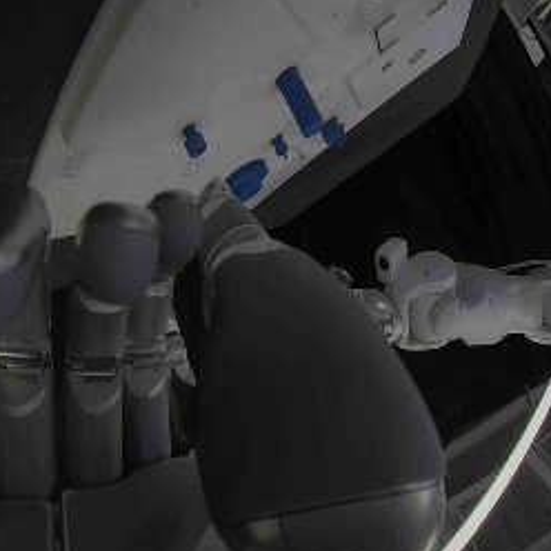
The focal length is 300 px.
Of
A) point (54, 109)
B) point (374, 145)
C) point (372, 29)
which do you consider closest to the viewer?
point (54, 109)

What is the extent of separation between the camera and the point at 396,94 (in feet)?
1.295

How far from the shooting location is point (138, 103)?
0.399ft

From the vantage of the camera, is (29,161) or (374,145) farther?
(374,145)

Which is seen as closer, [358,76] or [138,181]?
[138,181]

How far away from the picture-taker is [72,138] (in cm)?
10.9

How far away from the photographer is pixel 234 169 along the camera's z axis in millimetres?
305

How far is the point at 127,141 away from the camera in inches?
5.49

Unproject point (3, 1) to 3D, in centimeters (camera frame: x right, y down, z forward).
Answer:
(-8.6, -7.6, 5.6)

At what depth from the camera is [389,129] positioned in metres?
0.565

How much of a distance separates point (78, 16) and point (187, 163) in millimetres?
149

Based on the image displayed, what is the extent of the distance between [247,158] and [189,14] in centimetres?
20.1

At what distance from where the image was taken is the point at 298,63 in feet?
0.577

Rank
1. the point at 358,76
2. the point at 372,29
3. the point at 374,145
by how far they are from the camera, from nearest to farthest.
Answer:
1. the point at 372,29
2. the point at 358,76
3. the point at 374,145

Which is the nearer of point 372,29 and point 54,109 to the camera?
point 54,109

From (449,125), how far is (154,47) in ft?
4.996

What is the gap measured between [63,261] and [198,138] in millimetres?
186

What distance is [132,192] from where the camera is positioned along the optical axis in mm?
213

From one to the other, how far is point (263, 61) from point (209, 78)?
0.034m

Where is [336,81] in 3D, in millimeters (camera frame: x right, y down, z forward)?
(60, -141, 254)

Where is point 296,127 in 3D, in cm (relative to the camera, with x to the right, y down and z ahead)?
(2.5, -12.1, 29.7)

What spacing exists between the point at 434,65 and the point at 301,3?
32.7cm

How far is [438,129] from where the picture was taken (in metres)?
1.251
